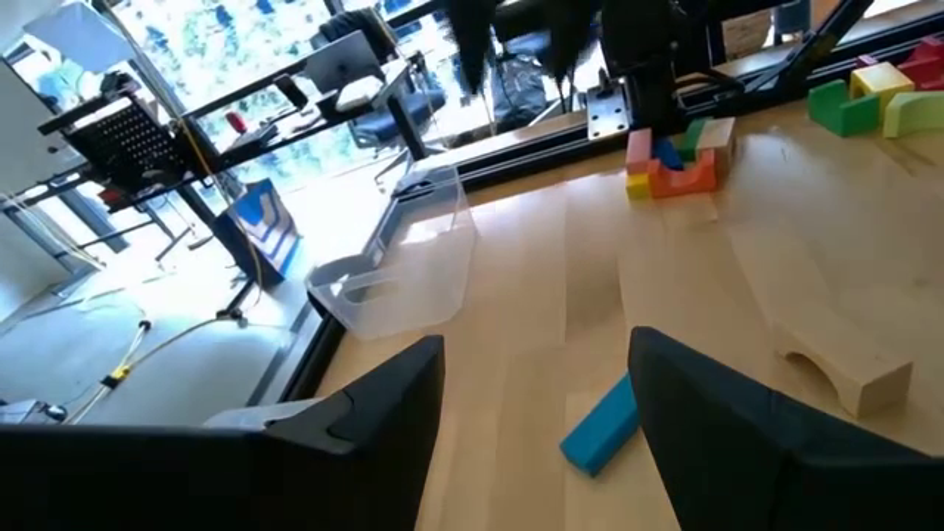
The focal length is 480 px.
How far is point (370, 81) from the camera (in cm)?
207.3
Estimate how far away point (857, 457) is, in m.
0.054
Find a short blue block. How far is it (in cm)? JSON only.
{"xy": [605, 429], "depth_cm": 29.4}
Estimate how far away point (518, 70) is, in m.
2.778
